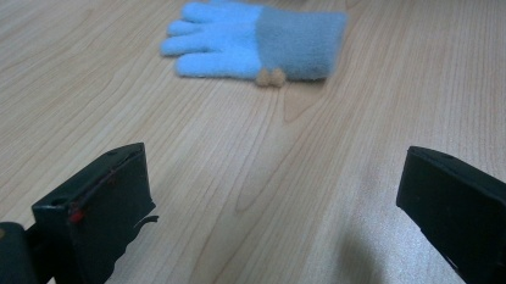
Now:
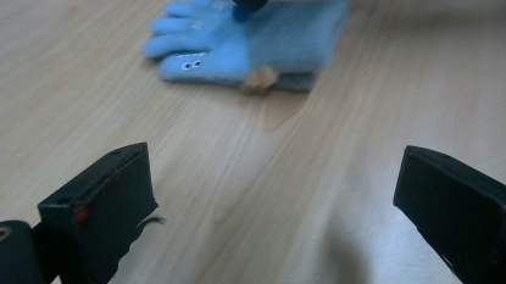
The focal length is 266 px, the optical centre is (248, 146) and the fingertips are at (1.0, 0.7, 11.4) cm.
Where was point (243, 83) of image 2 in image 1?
[257, 79]
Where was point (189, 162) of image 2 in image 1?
[210, 153]
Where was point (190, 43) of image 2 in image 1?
[205, 41]
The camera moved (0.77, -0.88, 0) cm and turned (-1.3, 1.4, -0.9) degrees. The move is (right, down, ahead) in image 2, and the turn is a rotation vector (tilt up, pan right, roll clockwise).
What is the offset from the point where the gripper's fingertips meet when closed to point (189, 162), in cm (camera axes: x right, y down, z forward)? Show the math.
Same point in image 1: (210, 153)
Lens distortion: small
With the camera's turn undone = (210, 153) rotated by (1.3, -1.4, 0.9) degrees = (203, 146)
Disparity in y = 146 - 162 = -16 px
Pixels from centre = 146 - 146 = 0 px
Depth = (focal length * move down - pixels from centre * move ahead) / disparity = (266 * (-0.88) - 0 * 0) / (-16) = (-234.08 - 0) / (-16) = -234.08 / (-16) = 14.6 cm
Right of the camera = (x - centre x) * depth / focal length = (189 - 248) * 14.6 / 266 = -3.2 cm
Down from the camera = (y - centre y) * depth / focal length = (162 - 146) * 14.6 / 266 = 0.9 cm
Offset = (right, down, depth) - fingertips = (-3.2, 0.9, 14.6) - (1.0, 0.7, 11.4) = (-4.2, 0.2, 3.2) cm
Between the fingers? no
